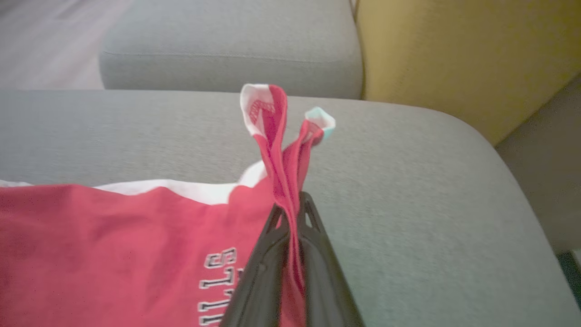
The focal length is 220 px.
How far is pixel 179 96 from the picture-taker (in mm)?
296

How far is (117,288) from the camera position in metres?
0.145

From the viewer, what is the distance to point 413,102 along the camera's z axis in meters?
0.395

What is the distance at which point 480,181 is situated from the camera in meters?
0.239

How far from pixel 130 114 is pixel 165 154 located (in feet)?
0.313

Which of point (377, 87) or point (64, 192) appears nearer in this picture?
point (64, 192)

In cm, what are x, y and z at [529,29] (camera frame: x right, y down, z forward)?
(31.2, -20.0, 26.9)

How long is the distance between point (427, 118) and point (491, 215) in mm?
150

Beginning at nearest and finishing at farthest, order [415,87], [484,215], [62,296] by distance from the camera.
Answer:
1. [62,296]
2. [484,215]
3. [415,87]

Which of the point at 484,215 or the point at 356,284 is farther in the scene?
the point at 484,215

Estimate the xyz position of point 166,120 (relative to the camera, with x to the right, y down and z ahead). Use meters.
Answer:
(-0.148, -0.073, 0.265)

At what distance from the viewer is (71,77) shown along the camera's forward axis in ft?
3.108

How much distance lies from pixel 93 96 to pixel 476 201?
1.580ft

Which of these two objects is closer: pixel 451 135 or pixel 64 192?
pixel 64 192

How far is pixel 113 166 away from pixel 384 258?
27.0cm

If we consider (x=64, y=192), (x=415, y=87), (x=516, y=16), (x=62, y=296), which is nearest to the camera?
(x=62, y=296)

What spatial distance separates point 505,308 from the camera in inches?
6.61

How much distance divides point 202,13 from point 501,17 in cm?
51.3

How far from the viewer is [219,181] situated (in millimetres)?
214

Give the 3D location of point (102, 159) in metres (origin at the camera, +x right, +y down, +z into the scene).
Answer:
(-0.194, -0.023, 0.225)

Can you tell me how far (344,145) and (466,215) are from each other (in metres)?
0.138

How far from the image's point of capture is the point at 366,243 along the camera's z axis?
190 millimetres

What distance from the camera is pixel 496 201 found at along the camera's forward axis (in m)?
0.225
